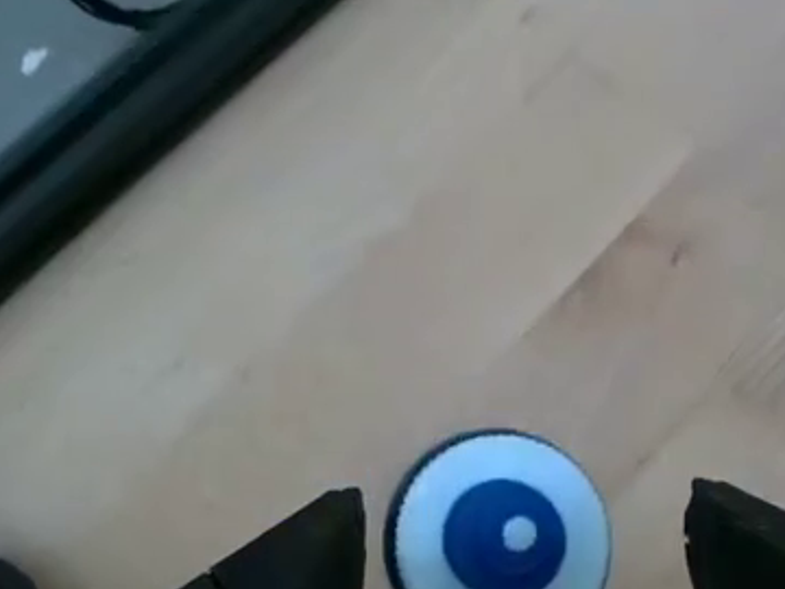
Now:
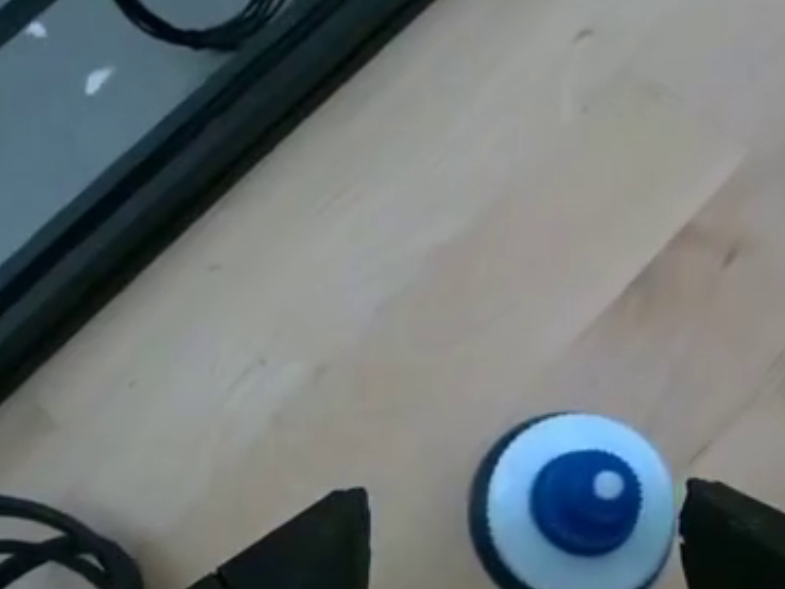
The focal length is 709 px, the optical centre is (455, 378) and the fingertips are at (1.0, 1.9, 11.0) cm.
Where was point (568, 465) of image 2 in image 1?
[481, 500]
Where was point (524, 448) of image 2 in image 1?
[438, 475]
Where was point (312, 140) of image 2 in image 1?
[238, 126]
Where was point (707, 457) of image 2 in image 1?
[652, 467]
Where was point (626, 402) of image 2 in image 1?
[565, 410]
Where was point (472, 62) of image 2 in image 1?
[410, 42]
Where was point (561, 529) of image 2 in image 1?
[474, 573]
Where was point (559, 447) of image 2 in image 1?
[475, 475]
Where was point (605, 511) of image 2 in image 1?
[516, 560]
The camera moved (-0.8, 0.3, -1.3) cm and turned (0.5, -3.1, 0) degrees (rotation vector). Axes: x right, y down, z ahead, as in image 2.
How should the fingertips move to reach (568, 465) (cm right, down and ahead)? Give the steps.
In image 1: (481, 500)
Lens distortion: small
Without the rotation = (481, 500) rotated by (-0.5, 3.1, 0) degrees = (520, 507)
Disparity in x = 520 - 568 = -48 px
Pixels from centre = 520 - 455 = 65 px
Depth = (focal length * move right - pixels from centre * move ahead) / disparity = (709 * (-0.8) - 65 * (-1.3)) / (-48) = (-567.2 - (-84.5)) / (-48) = -482.7 / (-48) = 10.1 cm
Right of the camera = (x - centre x) * depth / focal length = (568 - 455) * 10.1 / 709 = 1.6 cm
Down from the camera = (y - centre y) * depth / focal length = (465 - 378) * 10.1 / 709 = 1.2 cm
Offset = (right, down, depth) - fingertips = (1.6, 1.2, 10.1) - (1.0, 1.9, 11.0) = (0.6, -0.7, -0.9) cm
If I closed now, would that point be between the fingertips? yes
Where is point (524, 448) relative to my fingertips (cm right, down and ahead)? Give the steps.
In image 1: (438, 475)
Lens distortion: small
Without the rotation = (438, 475) rotated by (-0.5, 3.1, 0) degrees = (476, 481)
Disparity in x = 476 - 524 = -48 px
Pixels from centre = 476 - 455 = 21 px
Depth = (focal length * move right - pixels from centre * move ahead) / disparity = (709 * (-0.8) - 21 * (-1.3)) / (-48) = (-567.2 - (-27.3)) / (-48) = -539.9 / (-48) = 11.2 cm
Right of the camera = (x - centre x) * depth / focal length = (524 - 455) * 11.2 / 709 = 1.1 cm
Down from the camera = (y - centre y) * depth / focal length = (448 - 378) * 11.2 / 709 = 1.1 cm
Offset = (right, down, depth) - fingertips = (1.1, 1.1, 11.2) - (1.0, 1.9, 11.0) = (0.1, -0.8, 0.2) cm
If I closed now, would that point be between the fingertips? maybe
